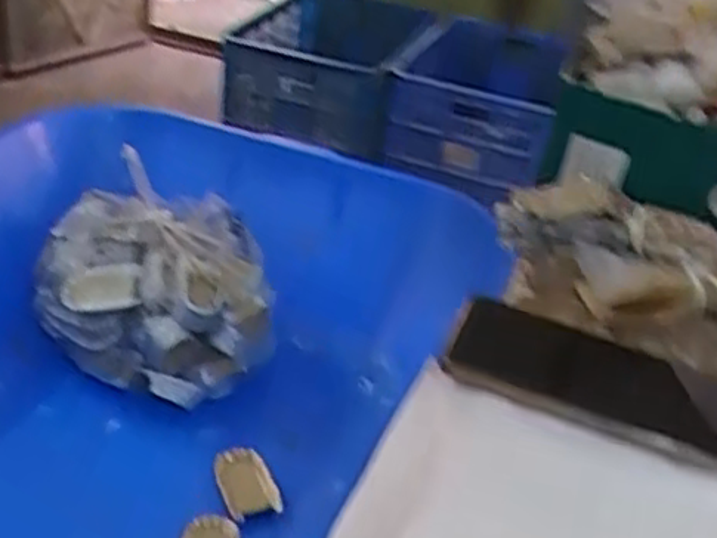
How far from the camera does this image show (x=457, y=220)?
812mm

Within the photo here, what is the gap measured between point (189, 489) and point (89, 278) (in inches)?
7.49

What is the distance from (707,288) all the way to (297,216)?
460 millimetres

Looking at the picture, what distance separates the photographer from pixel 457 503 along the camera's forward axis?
40.0 centimetres

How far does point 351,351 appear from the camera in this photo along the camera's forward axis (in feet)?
2.826

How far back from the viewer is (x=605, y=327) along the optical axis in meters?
0.523

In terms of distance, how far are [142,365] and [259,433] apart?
0.384ft

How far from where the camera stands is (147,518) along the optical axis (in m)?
0.685

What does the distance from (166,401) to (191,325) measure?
70 millimetres

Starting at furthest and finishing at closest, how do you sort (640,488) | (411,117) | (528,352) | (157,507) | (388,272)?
(411,117) → (388,272) → (157,507) → (528,352) → (640,488)

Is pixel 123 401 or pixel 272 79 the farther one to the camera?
pixel 272 79

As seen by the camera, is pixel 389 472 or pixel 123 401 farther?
pixel 123 401

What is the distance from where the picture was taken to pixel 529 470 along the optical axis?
0.417m

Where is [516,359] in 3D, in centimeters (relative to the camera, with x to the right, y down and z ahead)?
(9.8, 5.6, 54.7)

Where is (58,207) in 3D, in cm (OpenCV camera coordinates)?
(-28.2, -5.8, 82.4)

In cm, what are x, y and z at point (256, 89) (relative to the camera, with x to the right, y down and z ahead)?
(-24.4, -42.9, 210.3)

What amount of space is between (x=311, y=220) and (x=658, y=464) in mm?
528

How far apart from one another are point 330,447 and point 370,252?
215 mm

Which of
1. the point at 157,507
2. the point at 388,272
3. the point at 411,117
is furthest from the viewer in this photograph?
the point at 411,117

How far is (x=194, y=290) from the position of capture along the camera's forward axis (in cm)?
73.6

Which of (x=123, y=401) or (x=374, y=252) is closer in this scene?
(x=123, y=401)

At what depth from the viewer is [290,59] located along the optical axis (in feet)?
6.850

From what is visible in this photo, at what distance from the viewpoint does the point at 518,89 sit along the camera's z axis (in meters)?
1.864
